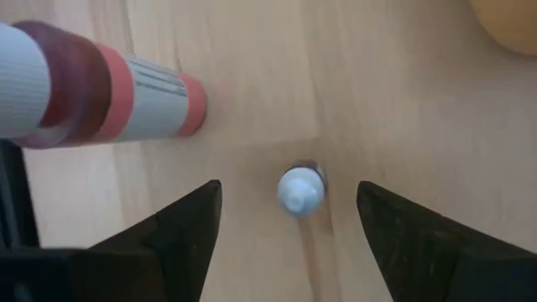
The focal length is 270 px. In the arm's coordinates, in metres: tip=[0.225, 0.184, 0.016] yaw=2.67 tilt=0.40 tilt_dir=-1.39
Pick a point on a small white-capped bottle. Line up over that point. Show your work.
Small white-capped bottle: at (299, 189)
Spot straight below the gripper: (293, 196)
Offset right in the image ≈ 0.003 m
Offset up in the image ≈ 0.005 m
Image right, in the arm's axes = (cos(yaw), sin(yaw)) = (cos(2.67), sin(2.67)) = (-0.891, 0.454)
Image up, in the arm's axes = (-sin(yaw), cos(yaw)) = (-0.454, -0.891)
Move = offset right × image right + offset up × image up = 0.003 × (-0.891, 0.454) + 0.005 × (-0.454, -0.891) = (-0.005, -0.003) m
New position = tip + move = (0.225, 0.184) + (-0.005, -0.003) = (0.220, 0.181) m
Distance to move = √((-0.005)² + (-0.003)²) = 0.006 m
Lined up before moving (within 0.02 m)? 0.006 < 0.02, so yes
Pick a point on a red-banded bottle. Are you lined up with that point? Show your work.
Red-banded bottle: at (109, 95)
Spot straight below the gripper: (293, 196)
Offset right in the image ≈ -0.054 m
Offset up in the image ≈ 0.037 m
Image right, in the arm's axes = (cos(yaw), sin(yaw)) = (cos(2.67), sin(2.67)) = (-0.891, 0.454)
Image up, in the arm's axes = (-sin(yaw), cos(yaw)) = (-0.454, -0.891)
Move = offset right × image right + offset up × image up = -0.054 × (-0.891, 0.454) + 0.037 × (-0.454, -0.891) = (0.031, -0.057) m
New position = tip + move = (0.225, 0.184) + (0.031, -0.057) = (0.256, 0.127) m
Distance to move = √(0.031² + (-0.057)²) = 0.065 m
Lined up (within 0.02 m)? 0.065 ≥ 0.02, so no
